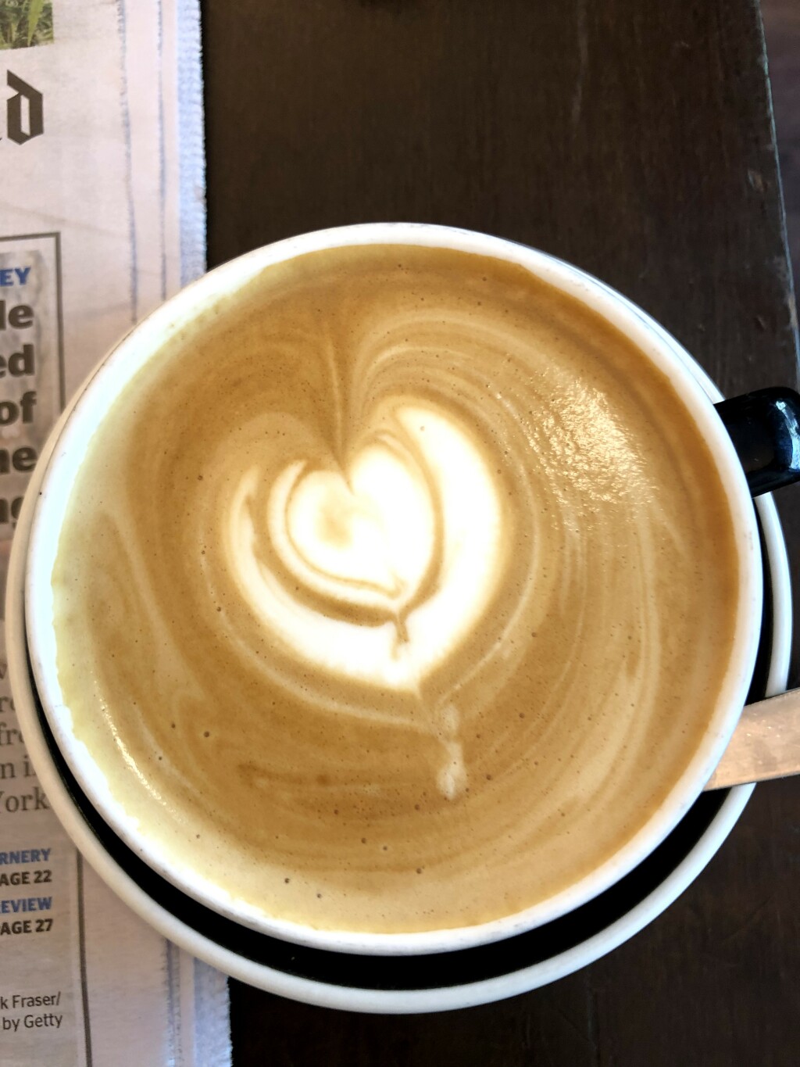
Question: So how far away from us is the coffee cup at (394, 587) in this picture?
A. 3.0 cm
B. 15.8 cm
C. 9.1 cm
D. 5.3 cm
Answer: B

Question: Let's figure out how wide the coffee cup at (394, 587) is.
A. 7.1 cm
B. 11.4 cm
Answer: B

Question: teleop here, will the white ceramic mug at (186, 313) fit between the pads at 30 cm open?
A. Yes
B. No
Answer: A

